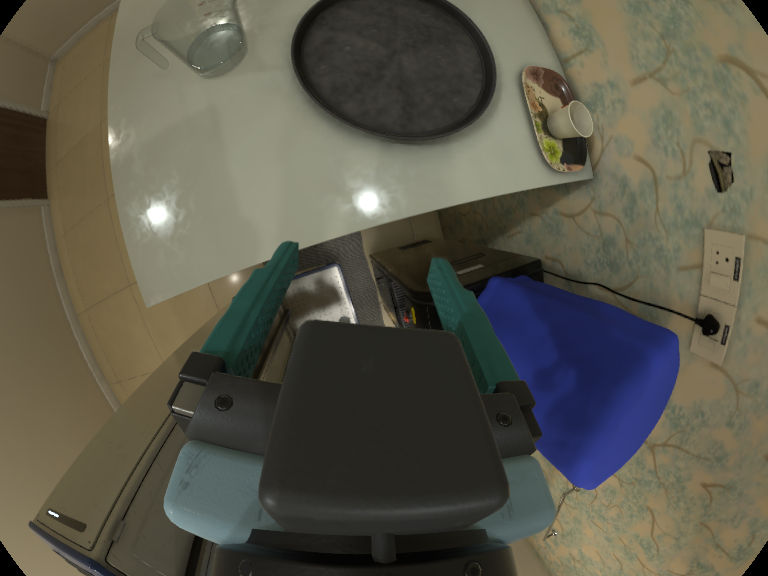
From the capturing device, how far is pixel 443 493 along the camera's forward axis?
0.03m

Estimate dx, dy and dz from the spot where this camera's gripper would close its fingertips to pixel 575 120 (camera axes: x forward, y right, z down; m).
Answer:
(0.221, 0.394, -0.319)

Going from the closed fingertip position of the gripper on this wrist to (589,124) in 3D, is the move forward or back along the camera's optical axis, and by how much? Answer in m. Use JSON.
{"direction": "forward", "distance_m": 0.196}

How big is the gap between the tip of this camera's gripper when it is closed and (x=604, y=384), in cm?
33.8

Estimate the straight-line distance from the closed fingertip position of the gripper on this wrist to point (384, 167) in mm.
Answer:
281

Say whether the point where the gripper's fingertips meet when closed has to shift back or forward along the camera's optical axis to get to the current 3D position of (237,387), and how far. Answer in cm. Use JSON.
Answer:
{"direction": "back", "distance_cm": 11.1}

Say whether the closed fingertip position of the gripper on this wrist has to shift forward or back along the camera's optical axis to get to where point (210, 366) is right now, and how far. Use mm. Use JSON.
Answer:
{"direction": "back", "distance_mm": 100}

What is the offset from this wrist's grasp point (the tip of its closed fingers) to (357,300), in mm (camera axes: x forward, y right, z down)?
(1375, -136, 86)

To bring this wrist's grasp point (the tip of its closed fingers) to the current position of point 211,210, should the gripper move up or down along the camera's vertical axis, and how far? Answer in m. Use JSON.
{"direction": "up", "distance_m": 0.103}

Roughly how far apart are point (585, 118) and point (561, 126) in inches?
2.61

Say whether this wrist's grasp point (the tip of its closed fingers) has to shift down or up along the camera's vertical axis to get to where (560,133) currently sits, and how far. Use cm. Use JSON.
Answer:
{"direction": "up", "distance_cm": 28.2}

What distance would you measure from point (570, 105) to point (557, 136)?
0.07 m

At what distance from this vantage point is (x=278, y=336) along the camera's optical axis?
38.82 inches

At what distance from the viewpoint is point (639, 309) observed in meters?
0.44

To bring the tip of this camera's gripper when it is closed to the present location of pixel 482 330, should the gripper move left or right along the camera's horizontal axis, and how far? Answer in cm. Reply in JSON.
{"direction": "right", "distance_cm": 5.2}

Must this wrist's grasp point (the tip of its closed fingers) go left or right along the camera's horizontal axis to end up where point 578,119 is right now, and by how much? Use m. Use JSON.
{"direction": "right", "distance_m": 0.397}

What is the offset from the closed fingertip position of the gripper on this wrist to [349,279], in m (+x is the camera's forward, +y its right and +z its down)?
(1.338, -0.177, -0.030)

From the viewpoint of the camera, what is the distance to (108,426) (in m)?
0.30

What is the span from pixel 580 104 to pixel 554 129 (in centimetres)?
8.0

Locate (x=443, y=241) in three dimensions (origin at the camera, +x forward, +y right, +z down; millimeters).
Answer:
(1253, 276, -216)
